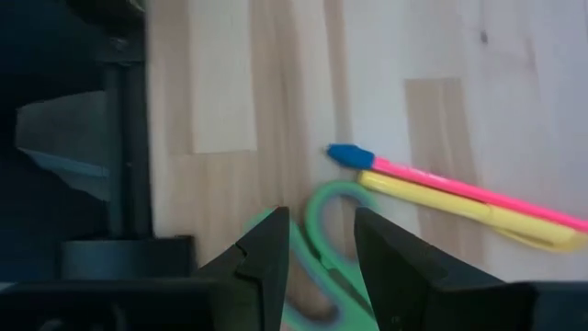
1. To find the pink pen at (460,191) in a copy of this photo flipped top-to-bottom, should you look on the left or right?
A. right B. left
A
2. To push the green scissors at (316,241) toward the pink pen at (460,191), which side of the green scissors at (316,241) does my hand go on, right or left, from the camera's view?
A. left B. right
A
